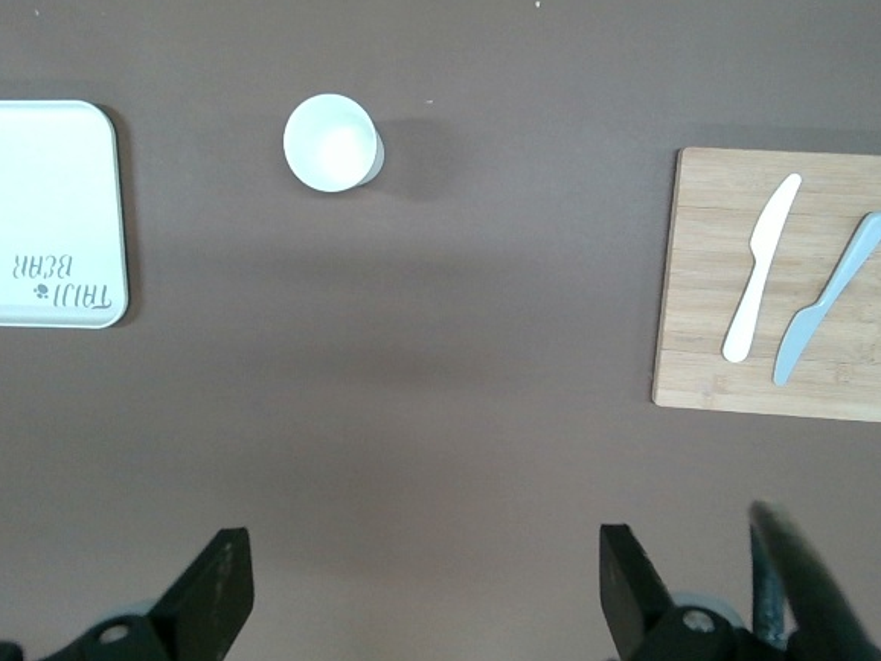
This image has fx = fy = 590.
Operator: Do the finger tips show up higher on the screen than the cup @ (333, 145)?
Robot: no
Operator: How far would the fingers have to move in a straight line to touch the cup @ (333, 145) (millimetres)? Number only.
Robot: 404
